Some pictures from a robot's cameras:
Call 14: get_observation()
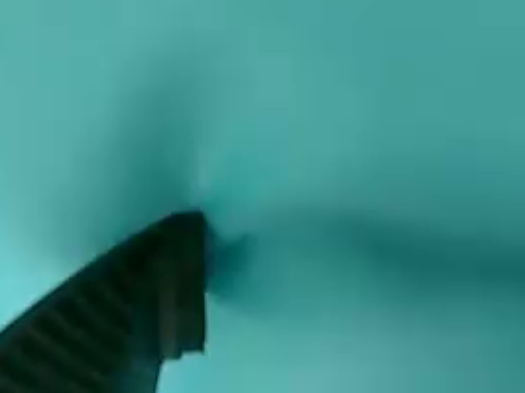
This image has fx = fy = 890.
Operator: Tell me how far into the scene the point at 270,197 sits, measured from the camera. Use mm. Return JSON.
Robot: {"estimate_mm": 136}
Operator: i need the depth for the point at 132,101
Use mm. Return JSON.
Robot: {"estimate_mm": 134}
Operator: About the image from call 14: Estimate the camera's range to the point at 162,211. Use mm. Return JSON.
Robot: {"estimate_mm": 139}
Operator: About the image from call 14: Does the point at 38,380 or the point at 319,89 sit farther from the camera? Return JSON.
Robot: {"estimate": "point at 319,89"}
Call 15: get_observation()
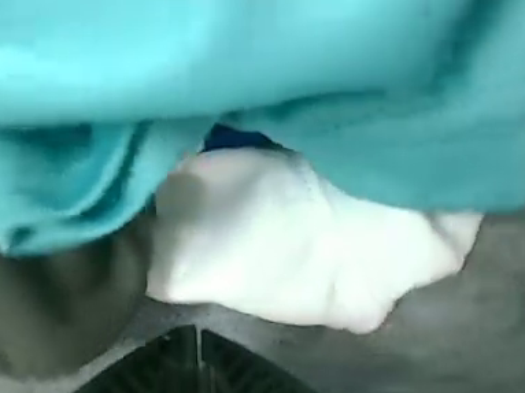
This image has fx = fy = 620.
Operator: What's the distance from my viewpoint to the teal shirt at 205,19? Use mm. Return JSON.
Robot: {"estimate_mm": 82}
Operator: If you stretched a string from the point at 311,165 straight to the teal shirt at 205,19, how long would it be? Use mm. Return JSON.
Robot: {"estimate_mm": 72}
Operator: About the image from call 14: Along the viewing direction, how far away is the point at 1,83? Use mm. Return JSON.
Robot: {"estimate_mm": 135}
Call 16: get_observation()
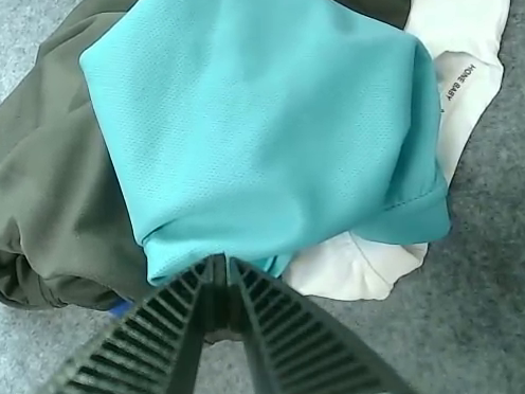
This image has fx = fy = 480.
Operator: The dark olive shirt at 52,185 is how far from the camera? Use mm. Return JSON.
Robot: {"estimate_mm": 233}
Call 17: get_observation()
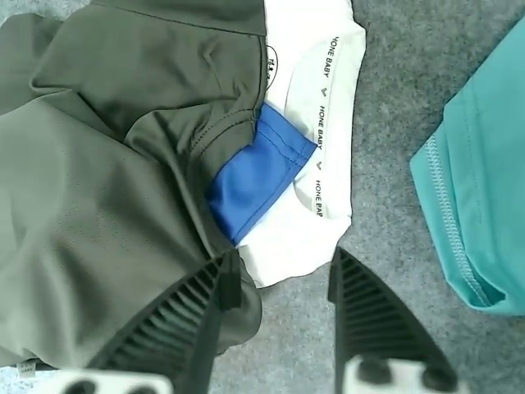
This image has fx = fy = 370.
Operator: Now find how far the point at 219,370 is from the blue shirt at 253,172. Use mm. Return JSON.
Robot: {"estimate_mm": 154}
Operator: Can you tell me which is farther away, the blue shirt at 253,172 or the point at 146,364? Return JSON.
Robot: {"estimate": "blue shirt at 253,172"}
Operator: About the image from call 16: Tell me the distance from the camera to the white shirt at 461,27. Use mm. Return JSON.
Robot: {"estimate_mm": 281}
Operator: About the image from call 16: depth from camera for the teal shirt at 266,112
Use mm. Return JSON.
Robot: {"estimate_mm": 197}
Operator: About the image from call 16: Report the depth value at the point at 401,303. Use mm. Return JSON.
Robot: {"estimate_mm": 262}
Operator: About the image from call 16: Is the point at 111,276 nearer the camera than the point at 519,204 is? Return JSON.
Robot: {"estimate": true}
